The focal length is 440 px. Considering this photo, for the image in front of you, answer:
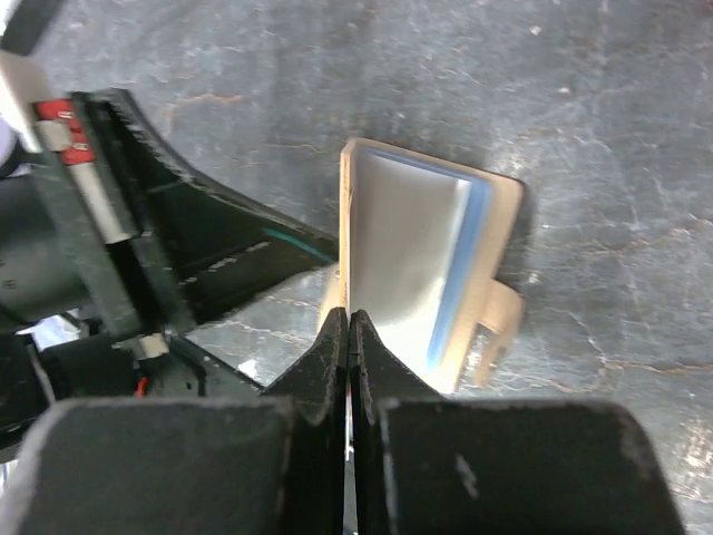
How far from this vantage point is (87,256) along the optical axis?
152 millimetres

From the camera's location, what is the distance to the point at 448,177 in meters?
0.19

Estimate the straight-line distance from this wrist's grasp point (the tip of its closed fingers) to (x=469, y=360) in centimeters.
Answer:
8.1

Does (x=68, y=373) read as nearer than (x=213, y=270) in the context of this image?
No

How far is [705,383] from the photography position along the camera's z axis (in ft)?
0.50

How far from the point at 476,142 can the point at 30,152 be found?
16.3cm

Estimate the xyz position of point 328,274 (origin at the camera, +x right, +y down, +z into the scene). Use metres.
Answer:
(-0.015, 0.003, 0.247)

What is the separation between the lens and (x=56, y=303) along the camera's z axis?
0.17 metres

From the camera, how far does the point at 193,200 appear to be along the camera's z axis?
17.7cm

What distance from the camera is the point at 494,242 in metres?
0.18

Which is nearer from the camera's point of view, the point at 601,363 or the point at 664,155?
the point at 664,155

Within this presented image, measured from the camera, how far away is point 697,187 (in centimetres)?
14.5

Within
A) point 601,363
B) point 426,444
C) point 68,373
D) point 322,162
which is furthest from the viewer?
point 68,373

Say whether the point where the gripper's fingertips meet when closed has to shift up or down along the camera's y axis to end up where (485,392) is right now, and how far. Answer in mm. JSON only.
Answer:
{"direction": "down", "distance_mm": 39}

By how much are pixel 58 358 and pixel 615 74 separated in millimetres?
382

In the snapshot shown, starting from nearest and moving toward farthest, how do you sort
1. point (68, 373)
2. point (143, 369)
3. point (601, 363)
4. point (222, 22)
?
point (601, 363) → point (222, 22) → point (68, 373) → point (143, 369)

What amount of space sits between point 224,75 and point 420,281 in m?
0.18

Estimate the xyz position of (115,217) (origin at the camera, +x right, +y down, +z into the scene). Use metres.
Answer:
(-0.085, -0.018, 0.154)

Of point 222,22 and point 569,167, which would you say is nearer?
point 569,167

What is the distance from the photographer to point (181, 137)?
1.003ft

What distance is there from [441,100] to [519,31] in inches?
1.55

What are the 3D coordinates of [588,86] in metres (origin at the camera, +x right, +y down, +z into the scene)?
(0.086, -0.067, 0.158)

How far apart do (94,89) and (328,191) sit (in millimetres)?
267

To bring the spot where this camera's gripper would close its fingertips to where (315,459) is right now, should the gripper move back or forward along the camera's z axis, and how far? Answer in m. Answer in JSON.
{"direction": "back", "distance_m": 0.100}

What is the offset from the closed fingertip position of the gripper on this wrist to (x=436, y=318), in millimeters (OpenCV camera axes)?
(40, 5, 56)

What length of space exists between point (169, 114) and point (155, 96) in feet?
0.07

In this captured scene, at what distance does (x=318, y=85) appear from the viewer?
0.23 metres
